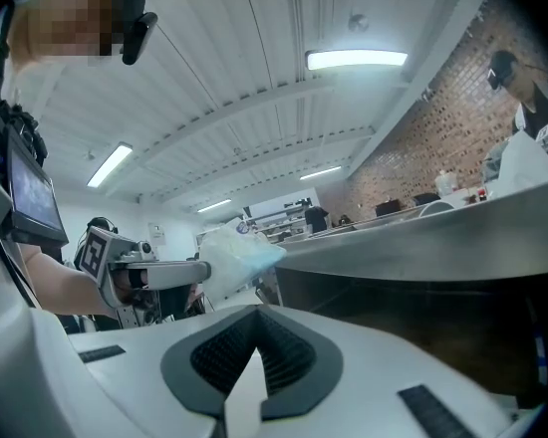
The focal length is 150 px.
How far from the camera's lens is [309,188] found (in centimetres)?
414.9

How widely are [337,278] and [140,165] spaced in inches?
113.94

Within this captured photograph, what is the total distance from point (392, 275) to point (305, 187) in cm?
415.1

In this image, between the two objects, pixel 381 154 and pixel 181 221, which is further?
pixel 181 221

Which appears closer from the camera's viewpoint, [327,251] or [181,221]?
[327,251]

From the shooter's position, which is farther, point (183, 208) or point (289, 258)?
point (183, 208)

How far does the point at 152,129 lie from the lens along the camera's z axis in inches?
58.50

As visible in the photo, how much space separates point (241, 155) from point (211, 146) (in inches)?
27.33

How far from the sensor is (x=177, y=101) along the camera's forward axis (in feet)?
4.196

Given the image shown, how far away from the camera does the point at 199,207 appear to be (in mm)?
4124

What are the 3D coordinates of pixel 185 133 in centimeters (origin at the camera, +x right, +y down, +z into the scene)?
(-117.6, -118.5, 170.1)

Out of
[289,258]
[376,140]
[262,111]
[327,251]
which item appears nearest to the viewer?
[327,251]

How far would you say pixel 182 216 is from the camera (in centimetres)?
382.8

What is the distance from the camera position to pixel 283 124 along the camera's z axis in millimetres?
2301

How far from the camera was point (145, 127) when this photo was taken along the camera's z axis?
1.398m

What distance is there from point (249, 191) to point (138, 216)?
2.935 metres

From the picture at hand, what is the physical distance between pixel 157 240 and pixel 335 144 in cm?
469.0

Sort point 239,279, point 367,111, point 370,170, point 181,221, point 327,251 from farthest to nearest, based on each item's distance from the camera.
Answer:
point 181,221 > point 370,170 > point 367,111 > point 327,251 > point 239,279

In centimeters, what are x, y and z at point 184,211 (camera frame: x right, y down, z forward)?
(-260.3, -24.3, 395.0)

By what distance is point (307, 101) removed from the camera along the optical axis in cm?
186.7

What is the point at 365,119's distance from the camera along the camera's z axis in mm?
2475

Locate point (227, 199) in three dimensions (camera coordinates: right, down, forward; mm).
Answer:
(-1338, -575, 4204)

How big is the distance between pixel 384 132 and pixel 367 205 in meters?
1.862
